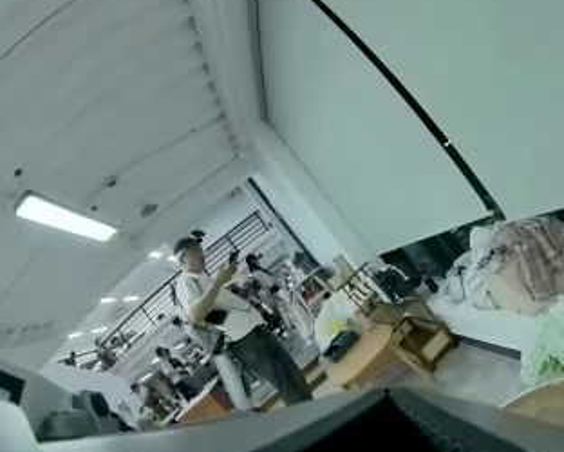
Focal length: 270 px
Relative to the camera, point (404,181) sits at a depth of 1.4 m.
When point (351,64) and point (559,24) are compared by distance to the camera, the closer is point (559,24).
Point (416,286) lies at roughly 1.5 m from the camera.
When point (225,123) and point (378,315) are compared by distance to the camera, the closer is point (378,315).
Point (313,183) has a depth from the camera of 2.8 m.
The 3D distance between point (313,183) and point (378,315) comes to 1.6 m.
